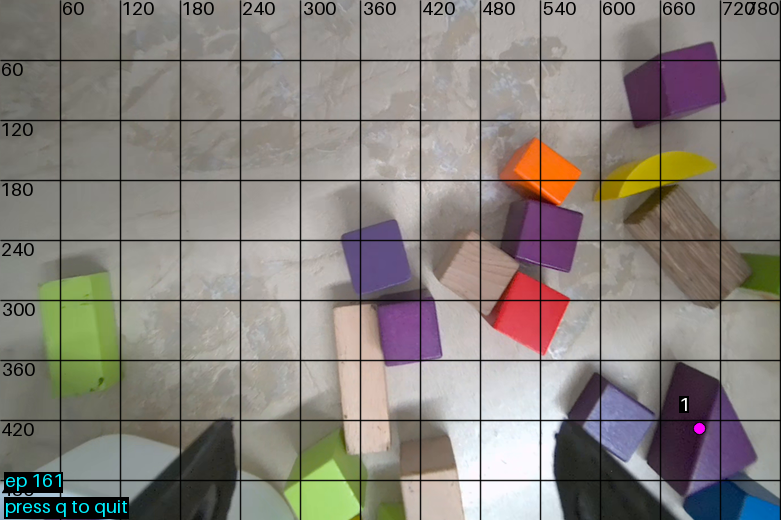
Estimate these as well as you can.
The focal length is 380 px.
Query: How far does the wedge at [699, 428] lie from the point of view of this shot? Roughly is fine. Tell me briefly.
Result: About 19 centimetres from the camera.
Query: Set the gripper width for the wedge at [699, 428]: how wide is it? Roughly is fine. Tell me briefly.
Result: Somewhere near 5 centimetres.
